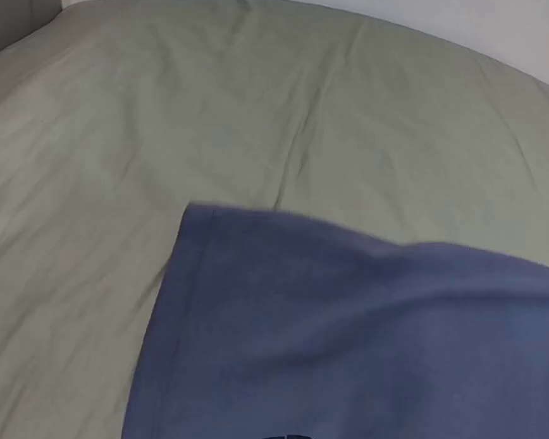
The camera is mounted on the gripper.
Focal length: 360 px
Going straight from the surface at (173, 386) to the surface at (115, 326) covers 50 mm.
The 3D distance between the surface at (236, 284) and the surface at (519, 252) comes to 246 mm.
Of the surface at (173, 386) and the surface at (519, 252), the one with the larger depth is the surface at (519, 252).
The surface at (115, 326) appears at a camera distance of 182 mm.
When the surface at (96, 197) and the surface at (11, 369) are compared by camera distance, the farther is the surface at (96, 197).
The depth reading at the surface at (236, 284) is 209 mm.
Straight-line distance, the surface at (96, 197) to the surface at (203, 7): 576 mm.
